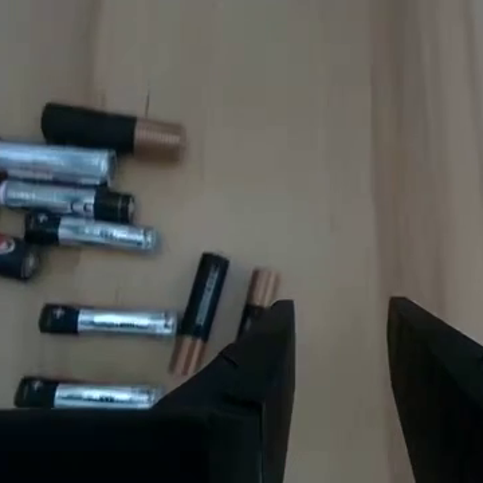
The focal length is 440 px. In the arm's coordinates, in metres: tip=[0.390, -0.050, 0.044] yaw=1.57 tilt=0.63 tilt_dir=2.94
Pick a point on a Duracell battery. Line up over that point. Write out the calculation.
Duracell battery: pixel (196, 324)
Spot straight below the gripper: (298, 329)
Offset right in the picture ≈ -0.036 m
Offset up in the picture ≈ 0.001 m
Picture right, in the arm's axes = (cos(yaw), sin(yaw)) = (cos(1.57), sin(1.57)) = (0.001, 1.000)
Picture up, in the arm's axes = (-sin(yaw), cos(yaw)) = (-1.000, 0.001)
Move = offset right × picture right + offset up × picture up = -0.036 × (0.001, 1.000) + 0.001 × (-1.000, 0.001) = (-0.001, -0.036) m
New position = tip + move = (0.390, -0.050) + (-0.001, -0.036) = (0.389, -0.086) m
Distance to move = √((-0.001)² + (-0.036)²) = 0.036 m
Lined up before the move (within 0.02 m)? 0.036 ≥ 0.02, so no
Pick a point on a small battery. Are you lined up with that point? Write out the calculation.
Small battery: pixel (65, 319)
Spot straight below the gripper: (298, 329)
Offset right in the picture ≈ -0.078 m
Offset up in the picture ≈ 0.002 m
Picture right, in the arm's axes = (cos(yaw), sin(yaw)) = (cos(1.57), sin(1.57)) = (0.001, 1.000)
Picture up, in the arm's axes = (-sin(yaw), cos(yaw)) = (-1.000, 0.001)
Move = offset right × picture right + offset up × picture up = -0.078 × (0.001, 1.000) + 0.002 × (-1.000, 0.001) = (-0.002, -0.078) m
New position = tip + move = (0.390, -0.050) + (-0.002, -0.078) = (0.388, -0.128) m
Distance to move = √((-0.002)² + (-0.078)²) = 0.078 m
Lined up (within 0.02 m)? 0.078 ≥ 0.02, so no
